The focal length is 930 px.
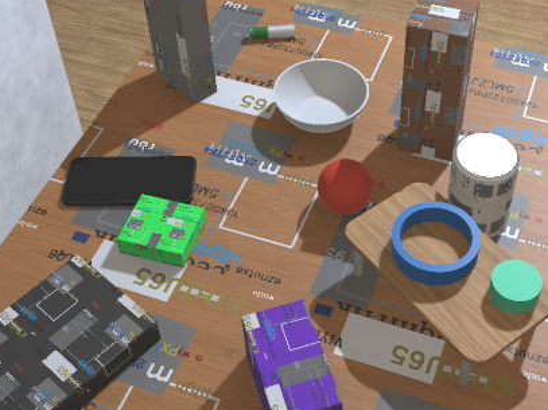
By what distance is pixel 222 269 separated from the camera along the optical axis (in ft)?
3.515

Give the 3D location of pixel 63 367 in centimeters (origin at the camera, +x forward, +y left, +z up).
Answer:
(96.1, 21.0, -16.2)

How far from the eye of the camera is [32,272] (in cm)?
108.3

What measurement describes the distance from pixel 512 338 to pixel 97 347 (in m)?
0.418

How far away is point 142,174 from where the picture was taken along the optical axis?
1.160 m

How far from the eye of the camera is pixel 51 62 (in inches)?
66.61

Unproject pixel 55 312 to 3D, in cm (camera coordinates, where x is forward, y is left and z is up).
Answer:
(100.4, 22.9, -11.2)

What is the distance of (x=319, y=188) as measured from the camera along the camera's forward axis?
1089 millimetres

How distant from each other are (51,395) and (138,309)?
0.122 metres

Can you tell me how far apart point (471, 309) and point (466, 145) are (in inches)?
7.60

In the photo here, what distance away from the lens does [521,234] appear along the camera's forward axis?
108.1cm

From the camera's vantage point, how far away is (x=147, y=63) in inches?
51.33

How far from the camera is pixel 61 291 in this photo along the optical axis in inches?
40.21

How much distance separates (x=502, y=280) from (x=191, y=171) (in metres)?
0.418
